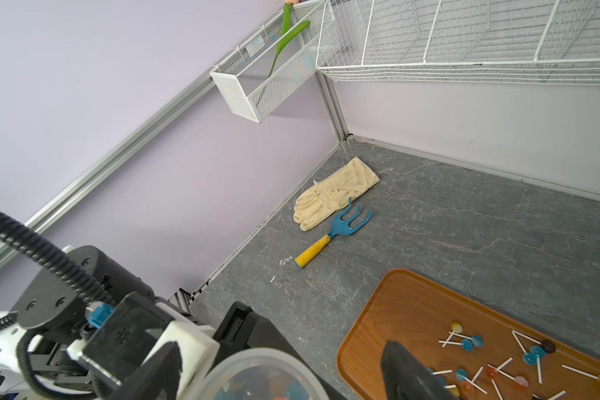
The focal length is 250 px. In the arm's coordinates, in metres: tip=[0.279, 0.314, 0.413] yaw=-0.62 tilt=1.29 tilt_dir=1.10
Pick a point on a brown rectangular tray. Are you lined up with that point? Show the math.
Brown rectangular tray: pixel (391, 307)
Where the gripper would land if lowered vertically: below the image
Offset right in the image ≈ 0.030 m
Offset up in the image ≈ 0.186 m
Image right, in the arm's axes = (cos(yaw), sin(yaw)) = (cos(-0.62), sin(-0.62)) = (0.814, -0.581)
Image up, in the arm's axes = (-sin(yaw), cos(yaw)) = (0.581, 0.814)
Move = offset right × image right + offset up × image up = 0.030 × (0.814, -0.581) + 0.186 × (0.581, 0.814) = (0.132, 0.134) m
New position = tip + move = (0.279, 0.314) + (0.132, 0.134) = (0.411, 0.448) m
Distance to move = √(0.132² + 0.134²) = 0.188 m
Lined up (within 0.02 m)? 0.188 ≥ 0.02, so no
